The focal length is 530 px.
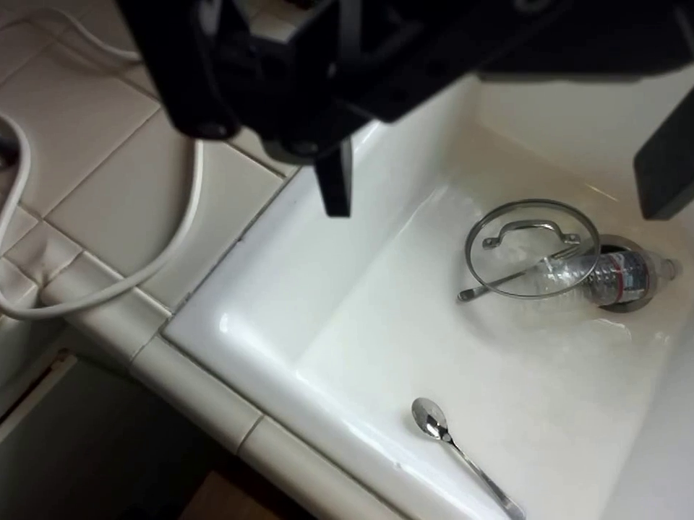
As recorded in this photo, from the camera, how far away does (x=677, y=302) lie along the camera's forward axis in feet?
1.31

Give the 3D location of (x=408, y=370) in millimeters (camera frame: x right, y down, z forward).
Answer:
(46, 82, 392)

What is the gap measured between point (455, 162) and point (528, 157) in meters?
0.07

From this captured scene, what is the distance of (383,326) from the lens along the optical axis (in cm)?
40.6

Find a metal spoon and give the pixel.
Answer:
[429, 418]

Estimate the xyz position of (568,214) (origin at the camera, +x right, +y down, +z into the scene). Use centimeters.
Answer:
(18.6, -3.9, 43.1)

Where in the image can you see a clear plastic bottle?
[623, 277]

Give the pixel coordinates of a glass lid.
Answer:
[531, 248]

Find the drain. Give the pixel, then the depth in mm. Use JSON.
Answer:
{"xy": [625, 308], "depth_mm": 401}

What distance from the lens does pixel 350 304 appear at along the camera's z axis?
41.4 cm

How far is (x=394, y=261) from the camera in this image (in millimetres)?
426

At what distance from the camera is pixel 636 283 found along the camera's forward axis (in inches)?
15.62

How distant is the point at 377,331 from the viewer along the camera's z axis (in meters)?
0.41

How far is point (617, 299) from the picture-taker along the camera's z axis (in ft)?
1.30

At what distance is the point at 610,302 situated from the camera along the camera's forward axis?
0.40 m
